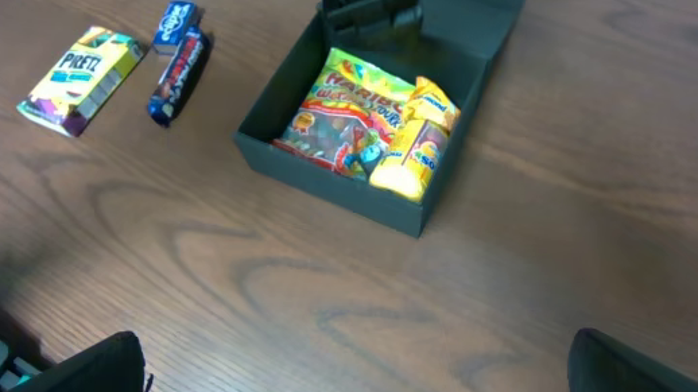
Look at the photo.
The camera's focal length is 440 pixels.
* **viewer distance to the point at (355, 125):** 18.5 in
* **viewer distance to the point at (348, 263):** 17.3 in
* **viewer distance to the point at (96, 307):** 17.4 in
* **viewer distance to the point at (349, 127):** 18.5 in
